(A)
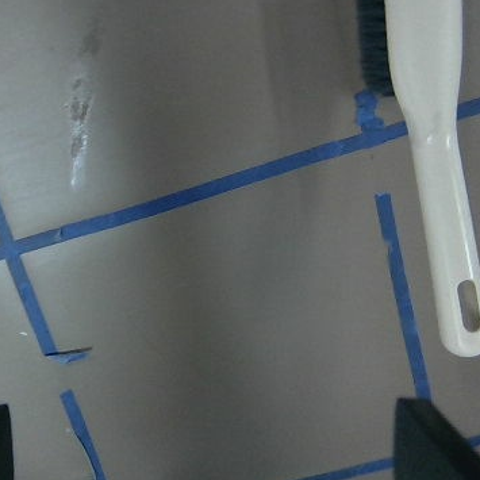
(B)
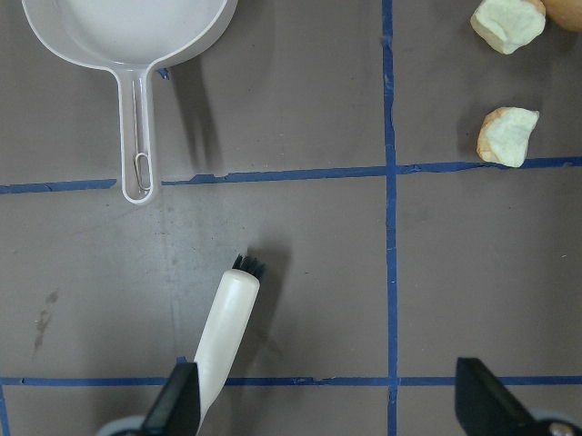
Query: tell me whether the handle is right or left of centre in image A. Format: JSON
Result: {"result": "right"}
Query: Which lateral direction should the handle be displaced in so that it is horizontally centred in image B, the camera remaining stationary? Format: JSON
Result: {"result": "right"}
